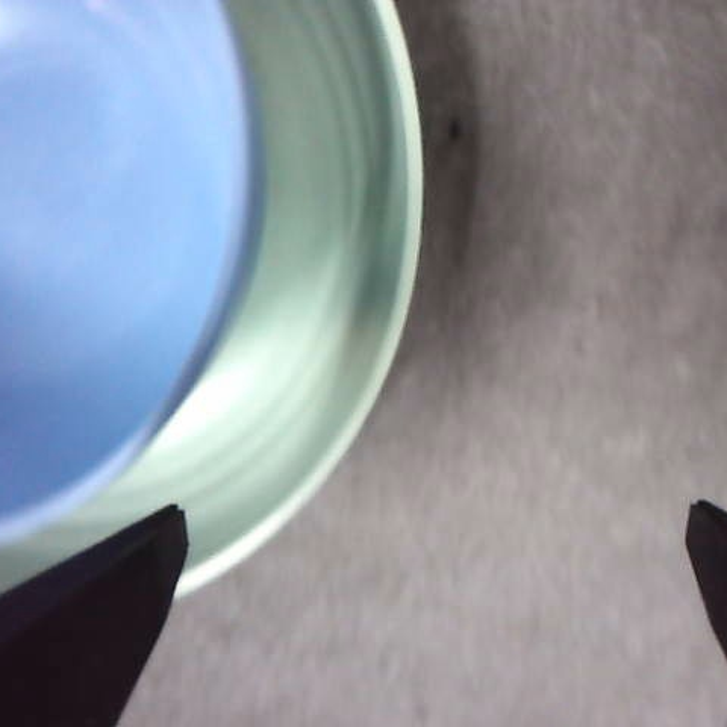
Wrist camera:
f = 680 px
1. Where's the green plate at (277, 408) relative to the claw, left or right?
Left
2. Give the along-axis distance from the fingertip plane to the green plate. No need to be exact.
53 mm
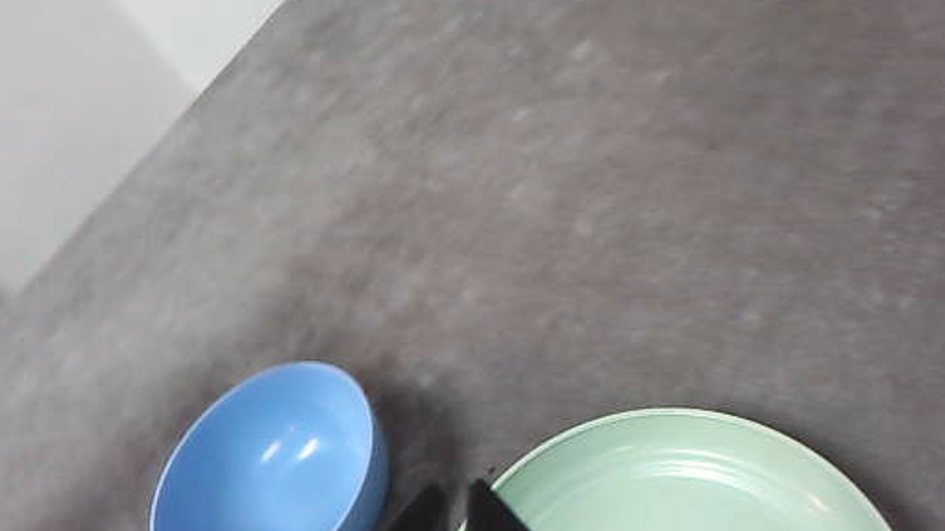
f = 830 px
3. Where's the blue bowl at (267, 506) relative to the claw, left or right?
Left
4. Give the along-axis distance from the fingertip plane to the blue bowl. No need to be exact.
308 mm
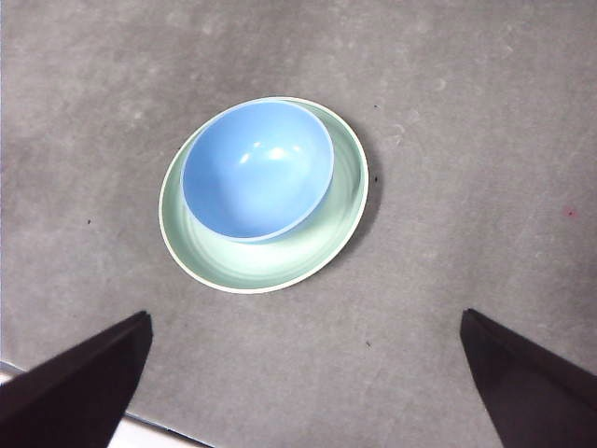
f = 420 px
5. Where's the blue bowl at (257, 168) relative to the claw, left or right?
Left
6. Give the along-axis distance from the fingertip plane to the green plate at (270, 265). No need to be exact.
232 mm
